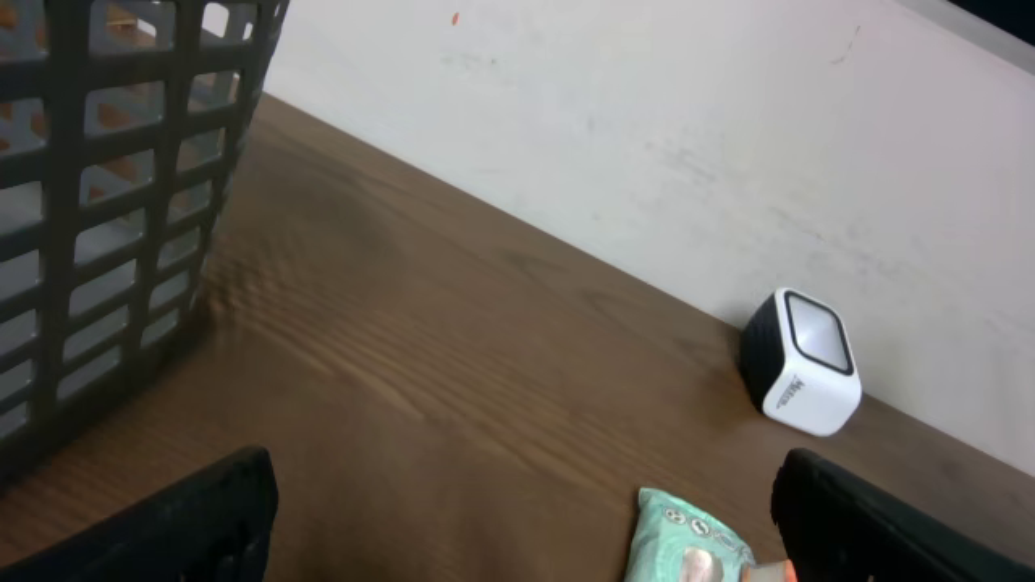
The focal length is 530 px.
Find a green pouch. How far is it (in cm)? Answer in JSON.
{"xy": [688, 550], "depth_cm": 28.4}
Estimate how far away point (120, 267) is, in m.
0.179
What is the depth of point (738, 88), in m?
0.515
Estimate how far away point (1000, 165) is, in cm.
50.6
